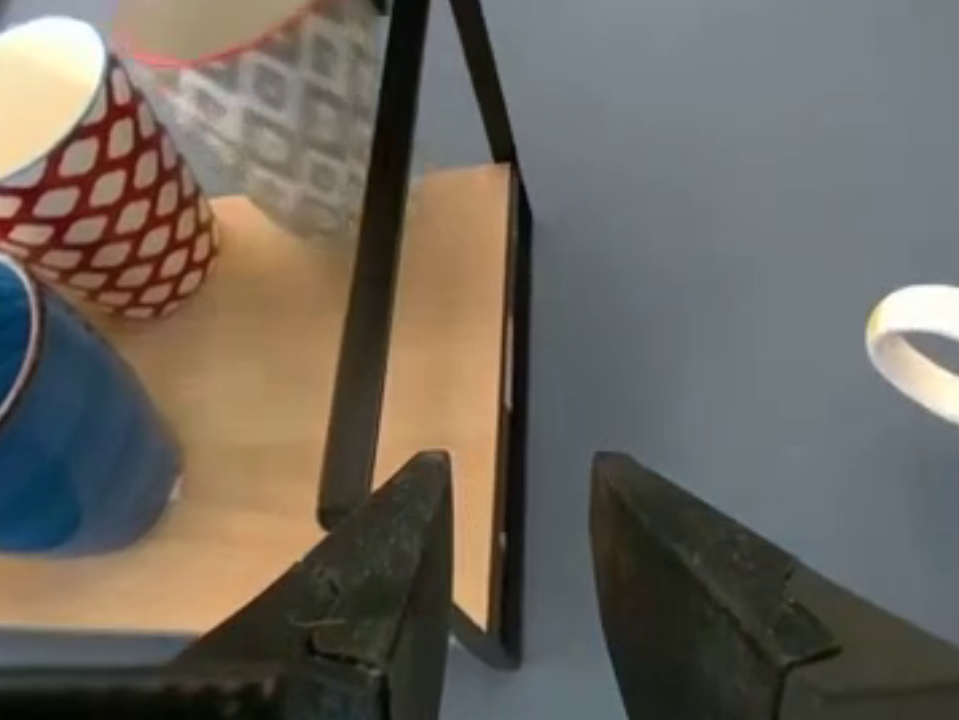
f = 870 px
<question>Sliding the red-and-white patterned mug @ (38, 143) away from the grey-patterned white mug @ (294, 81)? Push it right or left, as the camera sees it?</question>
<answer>Left.</answer>
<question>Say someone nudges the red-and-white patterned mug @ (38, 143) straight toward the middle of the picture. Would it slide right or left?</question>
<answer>Right.</answer>
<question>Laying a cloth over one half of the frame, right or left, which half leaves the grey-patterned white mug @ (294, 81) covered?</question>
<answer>Left.</answer>
